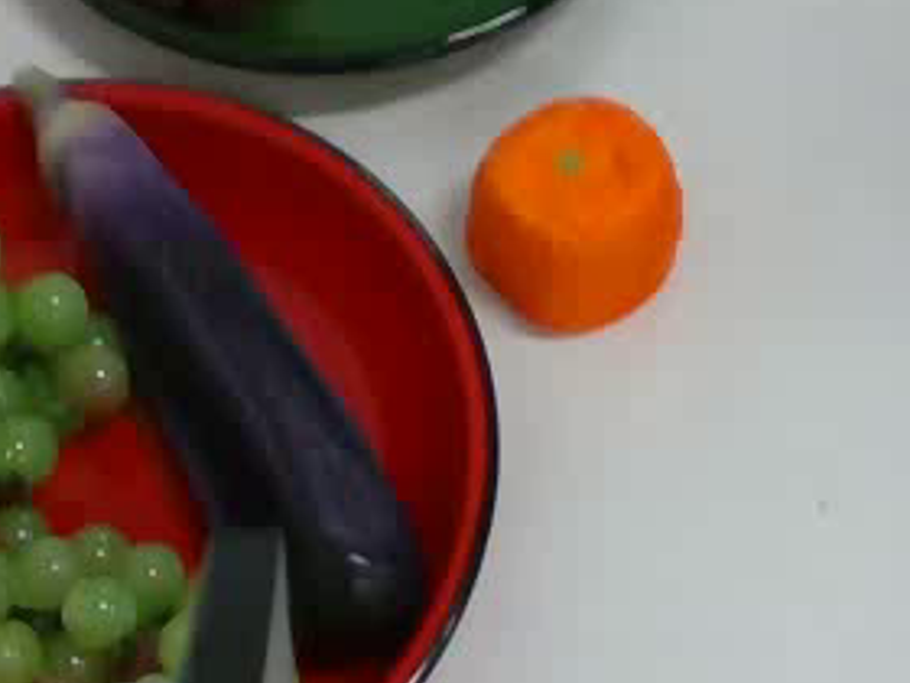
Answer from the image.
If this photo were rotated 90 degrees counterclockwise, would the orange at <573, 200> be below or above the eggplant at <277, 456>? Above.
A tray lid slides in from the camera's right side. Which is hidden first: the orange at <573, 200> or the eggplant at <277, 456>? The orange.
